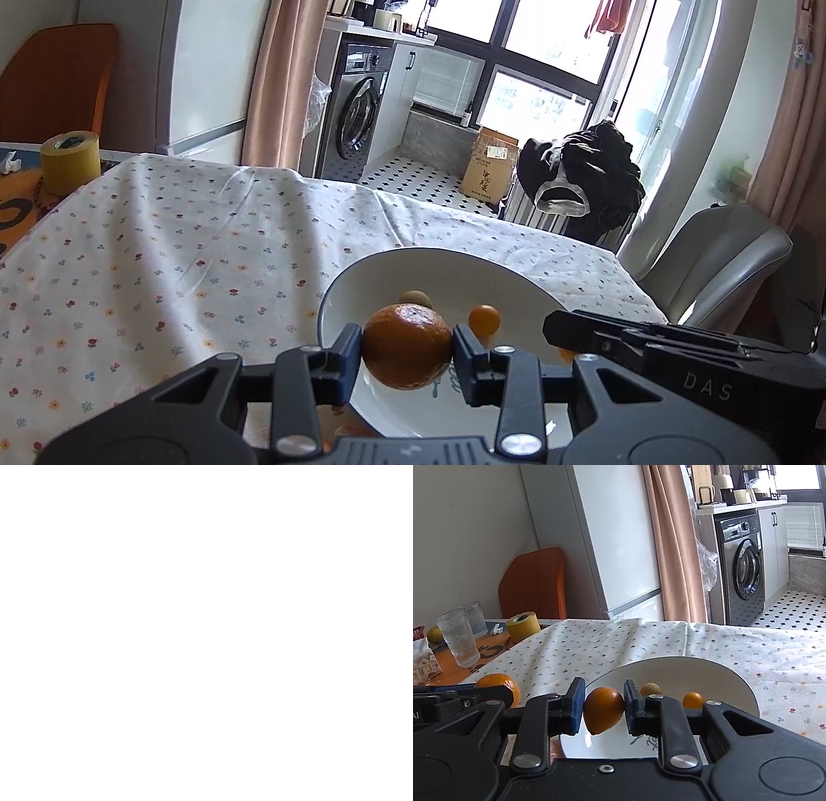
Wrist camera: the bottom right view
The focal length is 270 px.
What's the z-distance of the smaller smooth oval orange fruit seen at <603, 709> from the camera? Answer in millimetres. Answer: From the lens, the smaller smooth oval orange fruit seen at <603, 709> is about 120 mm away.
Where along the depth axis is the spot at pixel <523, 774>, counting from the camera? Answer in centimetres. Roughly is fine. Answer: Along the camera's viewing axis, the spot at pixel <523, 774> is 5 cm out.
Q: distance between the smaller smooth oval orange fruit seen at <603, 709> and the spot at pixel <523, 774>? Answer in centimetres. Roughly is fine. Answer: The 3D distance between the smaller smooth oval orange fruit seen at <603, 709> and the spot at pixel <523, 774> comes to 7 cm.
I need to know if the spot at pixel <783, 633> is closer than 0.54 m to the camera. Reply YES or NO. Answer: YES
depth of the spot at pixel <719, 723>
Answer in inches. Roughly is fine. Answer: The camera sees the spot at pixel <719, 723> at a depth of 3 in.
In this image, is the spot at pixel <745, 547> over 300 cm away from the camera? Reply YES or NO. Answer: NO
